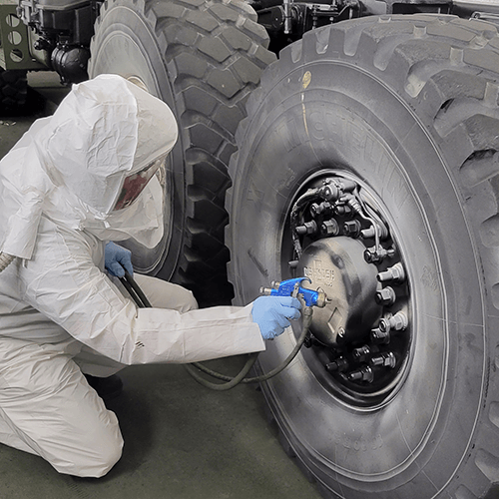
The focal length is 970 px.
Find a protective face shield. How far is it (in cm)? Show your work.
Location: (137, 184)
Edge pixels: (112, 211), (165, 154)
Size in the image = sqrt((165 - 112)^2 + (211 - 154)^2) = 78 px
Physical size ≈ 17.7 cm
Depth = focal length * physical size / size in the image = 970 * 17.7 / 78 = 220.1 cm
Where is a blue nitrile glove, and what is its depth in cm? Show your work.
Location: (274, 314)
Edge pixels: (253, 321), (299, 302)
Size in the image = sqrt((299 - 253)^2 + (321 - 302)^2) = 50 px
Physical size ≈ 11.1 cm
Depth = focal length * physical size / size in the image = 970 * 11.1 / 50 = 215.3 cm
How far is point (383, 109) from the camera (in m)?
1.88
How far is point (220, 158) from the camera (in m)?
2.60
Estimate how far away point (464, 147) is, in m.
1.72
